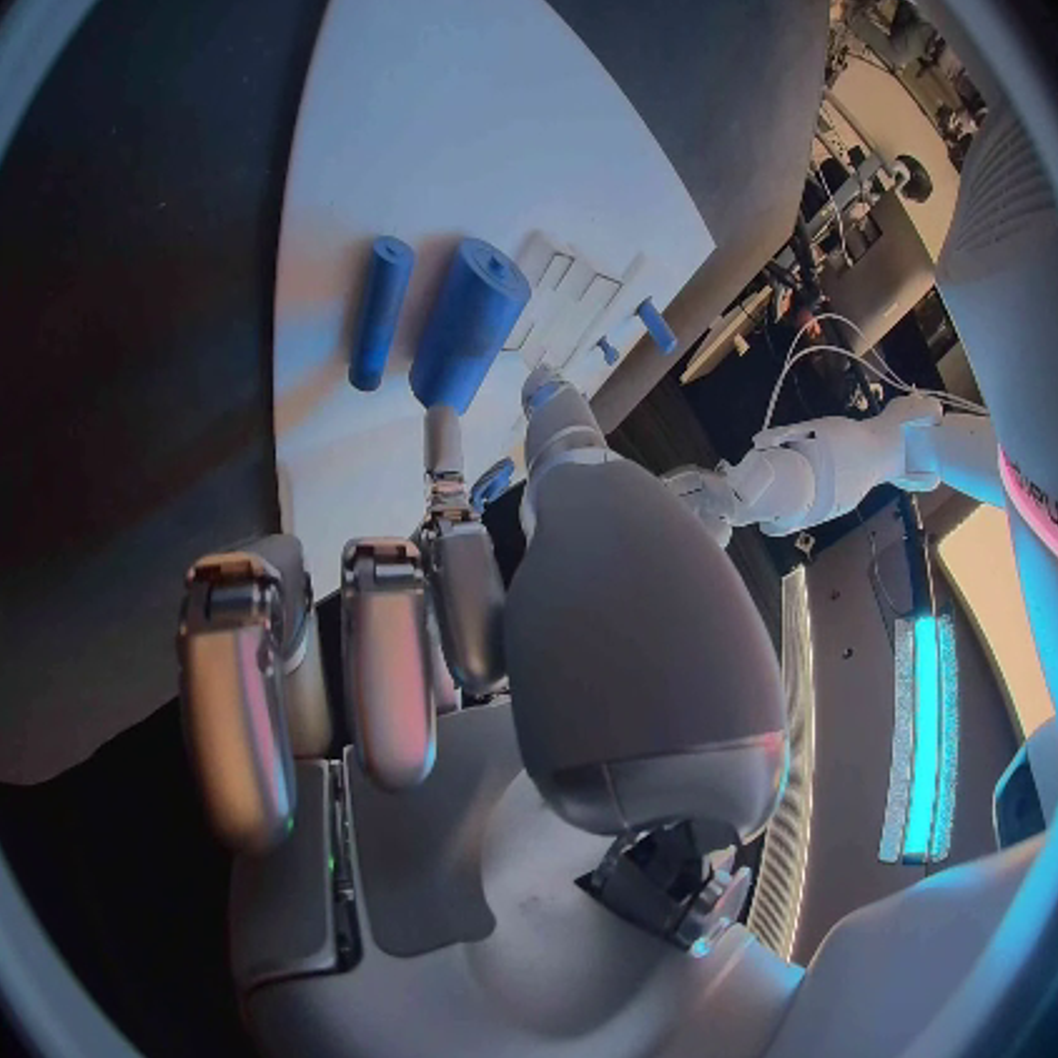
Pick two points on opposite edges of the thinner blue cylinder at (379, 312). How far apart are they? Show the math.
Actual span ≈ 4.8 cm
Opposite edges: (362, 390), (396, 238)
Span in the image = √((396 − 362)² + (390 − 238)²) = 156 px
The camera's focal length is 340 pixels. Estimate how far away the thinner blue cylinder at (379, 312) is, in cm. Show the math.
Depth = focal length × actual span ÷ span in the image = 340 × 4.8 ÷ 156 = 10.5 cm
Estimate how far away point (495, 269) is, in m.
0.108
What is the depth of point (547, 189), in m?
0.117
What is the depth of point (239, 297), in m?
0.075
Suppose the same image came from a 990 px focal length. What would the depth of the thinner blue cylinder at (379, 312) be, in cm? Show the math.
Depth = focal length × actual span ÷ span in the image = 990 × 4.8 ÷ 156 = 30.5 cm
